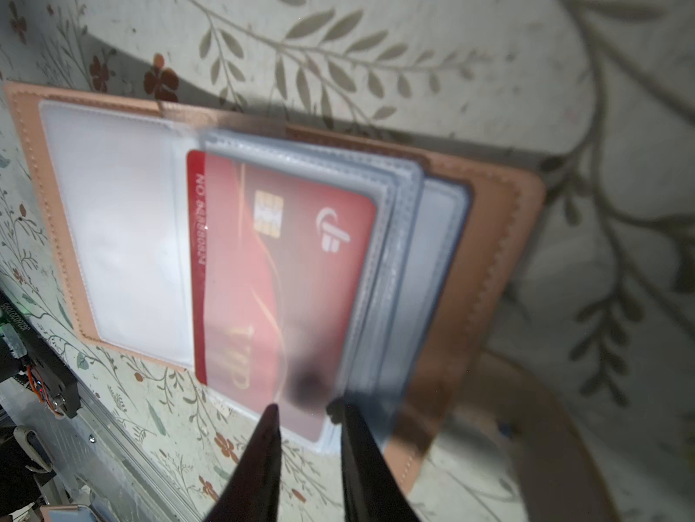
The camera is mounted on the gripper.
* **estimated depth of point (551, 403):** 8 cm
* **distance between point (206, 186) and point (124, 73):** 6 cm
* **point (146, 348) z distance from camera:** 12 cm
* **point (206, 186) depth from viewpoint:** 7 cm
